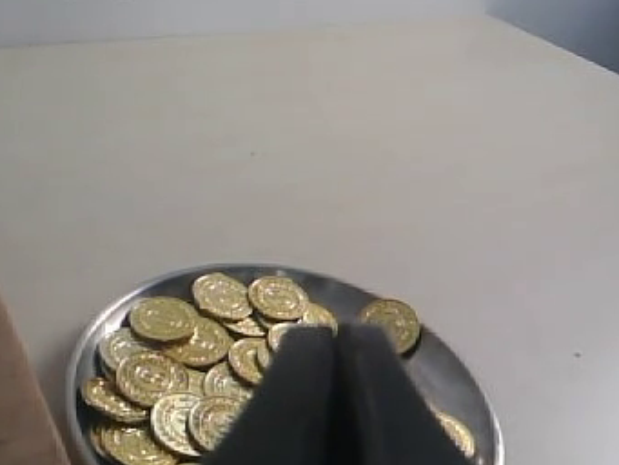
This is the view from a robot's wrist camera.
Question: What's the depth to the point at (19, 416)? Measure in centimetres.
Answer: 25.2 centimetres or so.

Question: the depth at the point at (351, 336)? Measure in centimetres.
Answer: The depth is 11.3 centimetres.

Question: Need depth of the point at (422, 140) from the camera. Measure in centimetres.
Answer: 74.3 centimetres from the camera.

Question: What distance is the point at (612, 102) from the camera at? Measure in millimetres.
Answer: About 931 millimetres from the camera.

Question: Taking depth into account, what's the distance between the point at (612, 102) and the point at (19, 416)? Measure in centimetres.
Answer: roughly 80.9 centimetres

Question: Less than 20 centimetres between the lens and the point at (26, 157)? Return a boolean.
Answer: false

